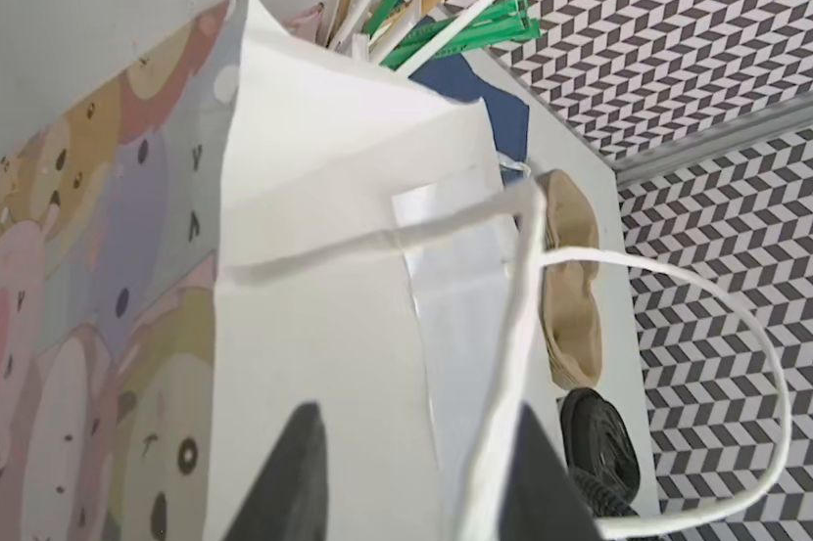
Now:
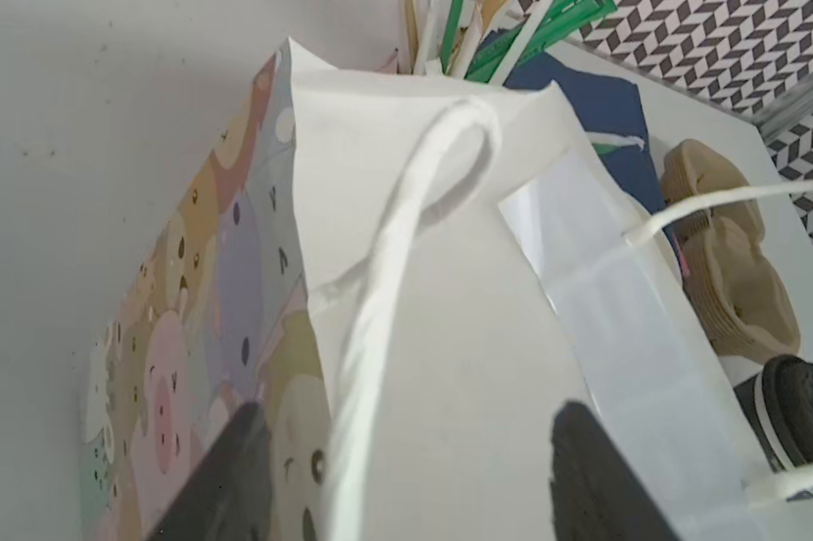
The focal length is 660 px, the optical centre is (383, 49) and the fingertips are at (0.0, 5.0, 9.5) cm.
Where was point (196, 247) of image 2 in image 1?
[80, 166]
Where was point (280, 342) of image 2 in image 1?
[170, 311]
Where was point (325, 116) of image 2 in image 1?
[263, 79]
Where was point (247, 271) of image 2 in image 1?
[143, 218]
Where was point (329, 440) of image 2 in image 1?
[208, 432]
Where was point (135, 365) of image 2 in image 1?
out of view
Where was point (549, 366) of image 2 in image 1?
[405, 374]
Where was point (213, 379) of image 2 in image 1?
[73, 315]
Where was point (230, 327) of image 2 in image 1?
[108, 270]
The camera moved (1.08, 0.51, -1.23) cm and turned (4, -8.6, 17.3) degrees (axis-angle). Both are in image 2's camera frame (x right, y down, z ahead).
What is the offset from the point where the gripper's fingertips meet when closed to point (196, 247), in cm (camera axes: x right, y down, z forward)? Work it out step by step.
In image 1: (80, 166)
Lens distortion: small, but non-square pixels can throw off triangulation
Depth by eye ≈ 21.3 cm
Right of the camera ≈ -6.1 cm
Down from the camera ≈ 6.0 cm
From the fingertips = (right, down, depth) − fingertips = (-6.1, 6.0, 21.3) − (0.0, 5.0, 9.5) = (-6.1, 1.0, 11.8) cm
Between the fingers? no
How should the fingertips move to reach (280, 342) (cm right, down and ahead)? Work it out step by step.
In image 1: (170, 311)
Lens distortion: small, but non-square pixels can throw off triangulation
Depth by eye ≈ 14.3 cm
Right of the camera ≈ -2.3 cm
Down from the camera ≈ 6.0 cm
From the fingertips = (right, down, depth) − fingertips = (-2.3, 6.0, 14.3) − (0.0, 5.0, 9.5) = (-2.3, 1.0, 4.8) cm
Between the fingers? no
